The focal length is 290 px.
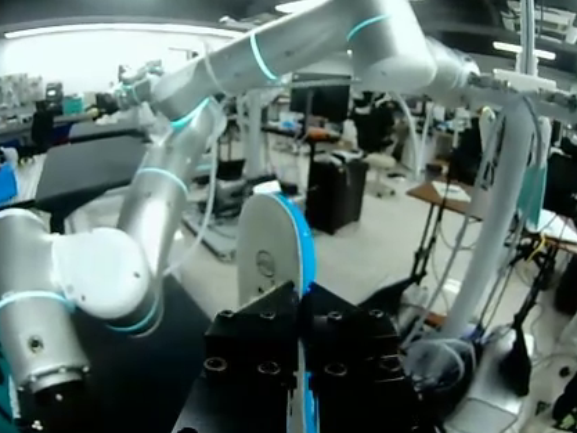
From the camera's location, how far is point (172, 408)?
0.970ft

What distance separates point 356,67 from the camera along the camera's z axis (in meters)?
0.392

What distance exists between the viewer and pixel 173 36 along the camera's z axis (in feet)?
13.804

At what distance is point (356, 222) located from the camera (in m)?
2.676

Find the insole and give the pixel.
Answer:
[273, 253]

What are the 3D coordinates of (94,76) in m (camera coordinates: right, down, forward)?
(-3.100, -2.075, 3.473)

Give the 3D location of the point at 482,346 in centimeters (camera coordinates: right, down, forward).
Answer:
(72.3, 52.4, 86.0)

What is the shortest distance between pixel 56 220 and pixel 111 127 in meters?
1.717

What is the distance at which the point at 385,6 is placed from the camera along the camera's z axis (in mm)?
325

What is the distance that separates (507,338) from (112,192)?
65.21 inches

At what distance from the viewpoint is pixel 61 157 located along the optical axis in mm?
1332

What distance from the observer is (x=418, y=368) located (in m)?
0.956

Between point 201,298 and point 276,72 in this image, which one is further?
point 201,298

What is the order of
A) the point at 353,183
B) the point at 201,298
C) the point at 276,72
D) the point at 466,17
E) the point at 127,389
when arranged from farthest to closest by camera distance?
the point at 466,17 → the point at 353,183 → the point at 201,298 → the point at 276,72 → the point at 127,389

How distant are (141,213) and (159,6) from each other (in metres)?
4.995

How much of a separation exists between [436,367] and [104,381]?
3.417ft

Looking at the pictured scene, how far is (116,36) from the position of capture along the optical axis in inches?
137.49

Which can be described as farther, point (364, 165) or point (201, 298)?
point (364, 165)
